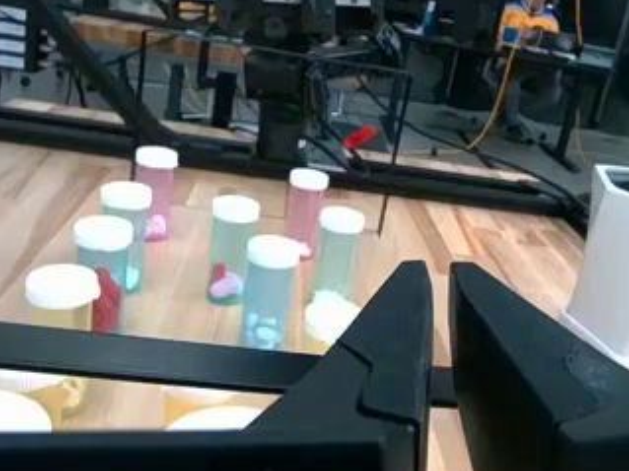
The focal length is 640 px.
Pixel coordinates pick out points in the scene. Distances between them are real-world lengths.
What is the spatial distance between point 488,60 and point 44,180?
398.6 cm

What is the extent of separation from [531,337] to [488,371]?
0.010 m

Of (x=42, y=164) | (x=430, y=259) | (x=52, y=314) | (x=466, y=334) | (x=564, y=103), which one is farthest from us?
(x=564, y=103)

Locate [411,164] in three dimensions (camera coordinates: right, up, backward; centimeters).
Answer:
(12.8, 9.3, -82.9)

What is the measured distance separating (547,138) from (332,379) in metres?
4.798

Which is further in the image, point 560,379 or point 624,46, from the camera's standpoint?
point 624,46

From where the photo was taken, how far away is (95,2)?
1777 millimetres

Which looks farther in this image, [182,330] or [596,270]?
[596,270]

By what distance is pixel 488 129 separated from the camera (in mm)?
4226

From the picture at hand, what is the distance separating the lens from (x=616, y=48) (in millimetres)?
4543

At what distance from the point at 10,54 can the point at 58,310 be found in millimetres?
580

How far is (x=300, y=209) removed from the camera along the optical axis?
1.489 feet

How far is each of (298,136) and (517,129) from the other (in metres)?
4.022

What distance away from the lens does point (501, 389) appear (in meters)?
0.079

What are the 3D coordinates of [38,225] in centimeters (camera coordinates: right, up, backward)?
(-22.5, 0.9, -55.7)

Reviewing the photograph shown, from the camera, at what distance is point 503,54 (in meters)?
4.143

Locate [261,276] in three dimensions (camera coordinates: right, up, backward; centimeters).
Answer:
(-2.5, -2.0, -32.7)

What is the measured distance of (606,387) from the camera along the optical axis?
64mm

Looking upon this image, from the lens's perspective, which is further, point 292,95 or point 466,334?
point 292,95

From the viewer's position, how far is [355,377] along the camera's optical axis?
0.069 meters

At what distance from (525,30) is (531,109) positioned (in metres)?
0.640

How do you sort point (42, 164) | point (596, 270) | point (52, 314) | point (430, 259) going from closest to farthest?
point (52, 314)
point (596, 270)
point (430, 259)
point (42, 164)

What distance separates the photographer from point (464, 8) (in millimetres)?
3956
